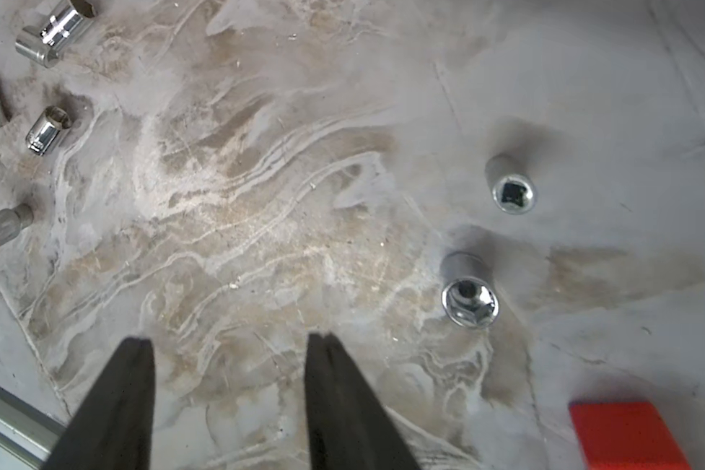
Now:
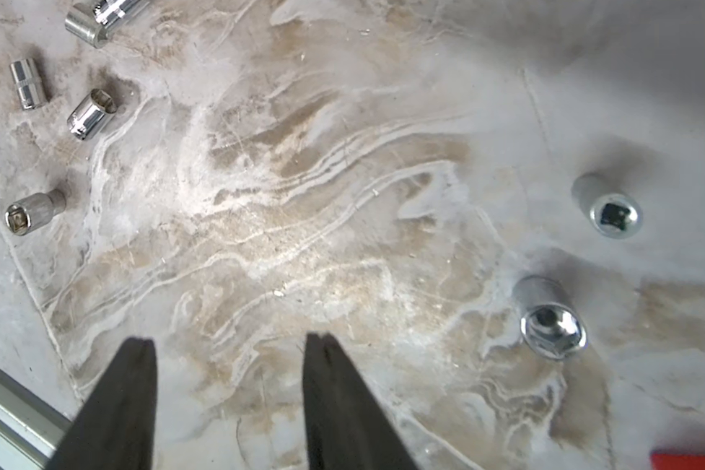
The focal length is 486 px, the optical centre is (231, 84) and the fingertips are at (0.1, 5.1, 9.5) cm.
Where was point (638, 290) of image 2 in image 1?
[548, 258]
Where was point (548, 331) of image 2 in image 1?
[468, 302]
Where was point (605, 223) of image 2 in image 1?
[507, 201]
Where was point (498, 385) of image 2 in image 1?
[433, 354]
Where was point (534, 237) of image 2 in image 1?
[455, 216]
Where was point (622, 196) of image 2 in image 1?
[520, 176]
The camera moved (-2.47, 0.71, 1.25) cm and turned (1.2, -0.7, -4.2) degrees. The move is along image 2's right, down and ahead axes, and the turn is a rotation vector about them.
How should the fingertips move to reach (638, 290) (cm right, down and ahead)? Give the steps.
Same point in image 1: (548, 258)
Lens distortion: small
Without the rotation = (548, 258) rotated by (-1.2, 0.7, 4.2) degrees = (545, 294)
Disparity in x = 545 - 638 = -93 px
Pixels from centre = 545 - 231 = 314 px
Depth = (focal length * move right - pixels from centre * move ahead) / disparity = (486 * (-2.47) - 314 * 1.25) / (-93) = (-1200.42 - 392.5) / (-93) = -1592.92 / (-93) = 17.1 cm
Right of the camera ~ 14.4 cm
Down from the camera ~ 6.8 cm
From the fingertips = (right, down, depth) - fingertips = (14.4, 6.8, 17.1) - (0.1, 5.1, 9.5) = (14.3, 1.7, 7.6) cm
Between the fingers? no
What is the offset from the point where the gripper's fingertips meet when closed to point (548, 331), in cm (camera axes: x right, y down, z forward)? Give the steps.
Same point in image 1: (468, 302)
Lens distortion: small
Without the rotation = (468, 302) rotated by (-1.2, 0.7, 4.2) degrees = (461, 333)
Disparity in x = 461 - 548 = -87 px
Pixels from centre = 461 - 231 = 230 px
Depth = (focal length * move right - pixels from centre * move ahead) / disparity = (486 * (-2.47) - 230 * 1.25) / (-87) = (-1200.42 - 287.5) / (-87) = -1487.92 / (-87) = 17.1 cm
Right of the camera ~ 11.1 cm
Down from the camera ~ 8.1 cm
From the fingertips = (right, down, depth) - fingertips = (11.1, 8.1, 17.1) - (0.1, 5.1, 9.5) = (11.0, 3.0, 7.6) cm
Between the fingers? no
